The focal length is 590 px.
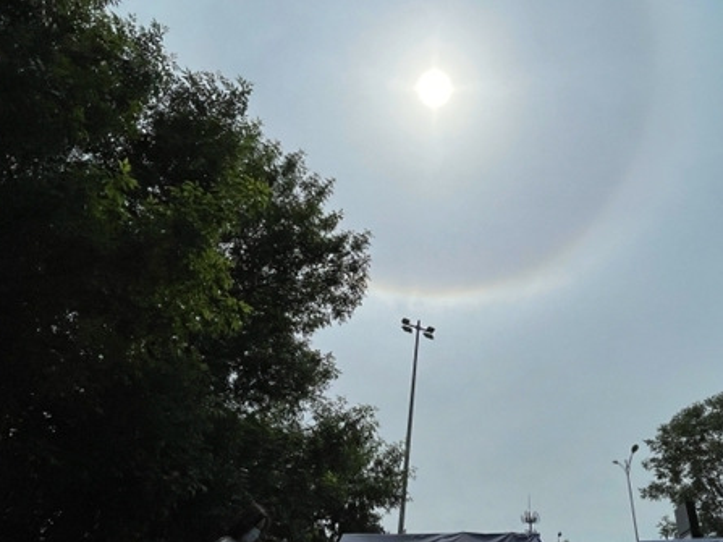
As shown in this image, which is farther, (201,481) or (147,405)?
(201,481)

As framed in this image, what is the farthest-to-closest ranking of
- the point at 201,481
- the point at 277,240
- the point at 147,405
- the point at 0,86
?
the point at 277,240, the point at 201,481, the point at 147,405, the point at 0,86

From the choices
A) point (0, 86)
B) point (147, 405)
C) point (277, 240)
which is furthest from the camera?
point (277, 240)

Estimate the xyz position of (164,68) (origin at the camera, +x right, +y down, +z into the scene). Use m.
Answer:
(-3.19, -3.42, 10.73)

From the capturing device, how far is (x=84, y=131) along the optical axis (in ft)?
24.0

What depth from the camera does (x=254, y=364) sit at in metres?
13.1

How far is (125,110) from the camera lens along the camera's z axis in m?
8.27

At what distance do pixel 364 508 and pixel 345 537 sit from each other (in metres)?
4.59

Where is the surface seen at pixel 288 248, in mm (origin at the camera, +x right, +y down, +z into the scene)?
(-1483, -507, 13725)

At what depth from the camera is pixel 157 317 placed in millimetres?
7560

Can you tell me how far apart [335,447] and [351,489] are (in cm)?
184

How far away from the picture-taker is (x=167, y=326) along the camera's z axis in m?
7.68

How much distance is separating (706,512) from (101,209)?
25560 millimetres

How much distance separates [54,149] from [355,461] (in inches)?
410

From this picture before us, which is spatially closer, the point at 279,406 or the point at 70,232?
the point at 70,232

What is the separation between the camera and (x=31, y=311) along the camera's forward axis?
268 inches

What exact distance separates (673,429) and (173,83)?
24189 mm

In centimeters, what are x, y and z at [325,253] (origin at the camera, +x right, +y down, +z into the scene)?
(-70, -42, 1433)

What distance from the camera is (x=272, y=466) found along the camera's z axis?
12061 mm

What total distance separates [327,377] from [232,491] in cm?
455

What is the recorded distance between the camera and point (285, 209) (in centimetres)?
1403

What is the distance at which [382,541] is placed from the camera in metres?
12.0

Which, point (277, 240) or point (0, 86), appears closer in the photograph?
point (0, 86)
